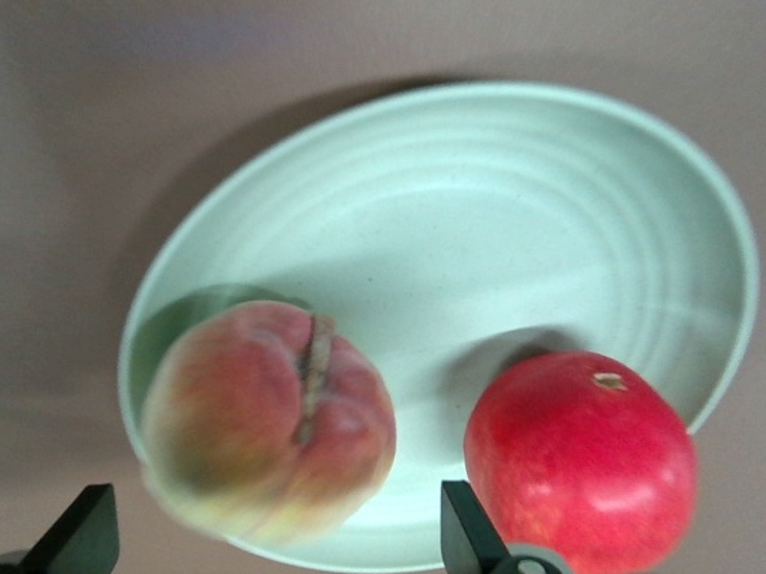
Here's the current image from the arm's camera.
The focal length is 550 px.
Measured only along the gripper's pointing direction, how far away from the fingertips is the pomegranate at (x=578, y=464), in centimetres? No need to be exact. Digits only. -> 1
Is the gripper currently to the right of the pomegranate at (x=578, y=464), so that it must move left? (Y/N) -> N.
